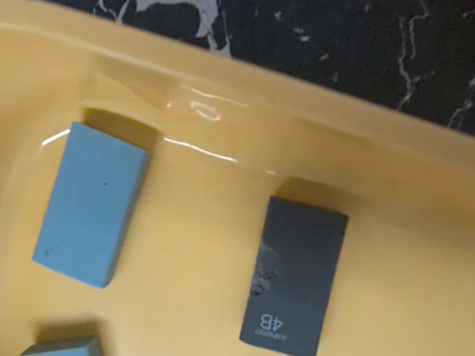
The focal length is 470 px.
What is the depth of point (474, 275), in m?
0.145
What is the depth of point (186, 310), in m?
0.153
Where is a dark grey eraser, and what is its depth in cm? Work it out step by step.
Position in the image: (302, 231)
Edge pixels: (276, 350), (309, 205)
Size in the image = √((309 - 276)² + (350 - 205)²) = 149 px
Actual size ≈ 4.3 cm
Distance from the camera = focal length · actual size / size in the image = 470 · 4.3 / 149 = 13.6 cm
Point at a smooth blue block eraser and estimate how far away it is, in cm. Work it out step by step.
Position in the image: (100, 176)
Edge pixels: (67, 276), (112, 137)
Size in the image = √((112 - 67)² + (276 - 137)²) = 146 px
Actual size ≈ 4.3 cm
Distance from the camera = focal length · actual size / size in the image = 470 · 4.3 / 146 = 13.8 cm
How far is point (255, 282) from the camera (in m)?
0.143
